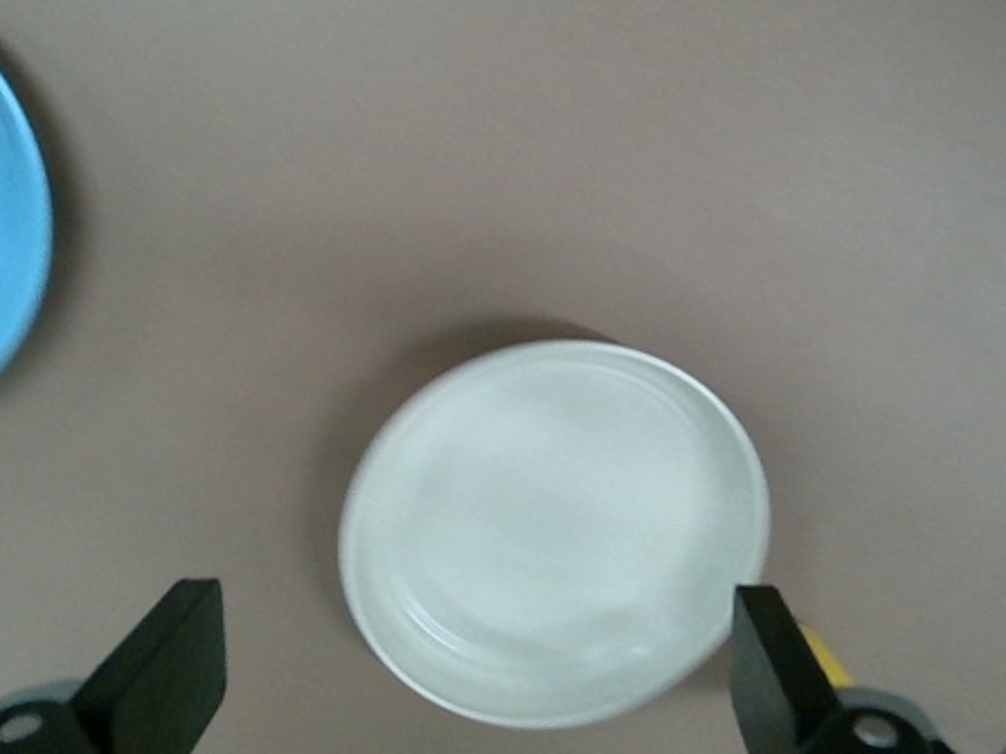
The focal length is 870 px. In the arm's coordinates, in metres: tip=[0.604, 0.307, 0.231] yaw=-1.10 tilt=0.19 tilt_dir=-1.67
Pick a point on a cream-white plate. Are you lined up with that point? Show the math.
Cream-white plate: at (552, 521)
Going straight down, the gripper lands at: (429, 311)
Offset right in the picture ≈ 0.055 m
Offset up in the picture ≈ -0.108 m
Picture right, in the arm's axes = (cos(yaw), sin(yaw)) = (cos(-1.10), sin(-1.10)) = (0.454, -0.891)
Picture up, in the arm's axes = (-sin(yaw), cos(yaw)) = (0.891, 0.454)
Move = offset right · picture right + offset up · picture up = 0.055 · (0.454, -0.891) + (-0.108) · (0.891, 0.454) = (-0.071, -0.098) m
New position = tip + move = (0.604, 0.307) + (-0.071, -0.098) = (0.533, 0.209) m
Length of the move = √((-0.071)² + (-0.098)²) = 0.121 m
Lined up (within 0.02 m)? 0.121 ≥ 0.02, so no
